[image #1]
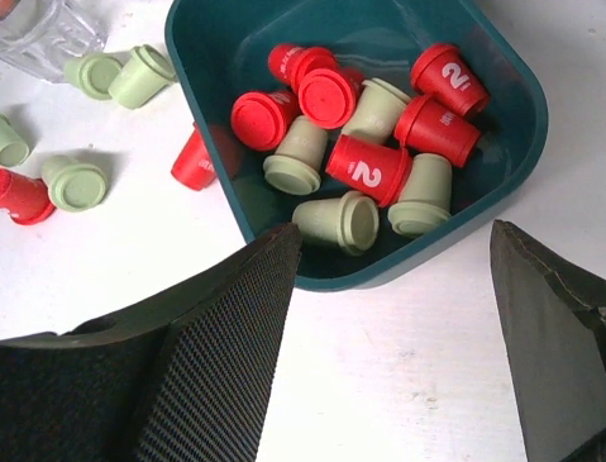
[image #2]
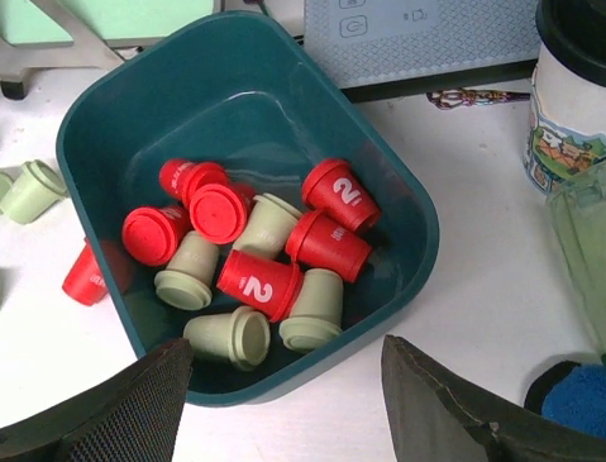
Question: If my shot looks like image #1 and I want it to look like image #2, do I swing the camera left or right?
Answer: Right

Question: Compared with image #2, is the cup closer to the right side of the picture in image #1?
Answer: Yes

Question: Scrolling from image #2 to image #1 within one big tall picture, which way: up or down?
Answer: Down

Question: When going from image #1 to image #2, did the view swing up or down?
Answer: Up

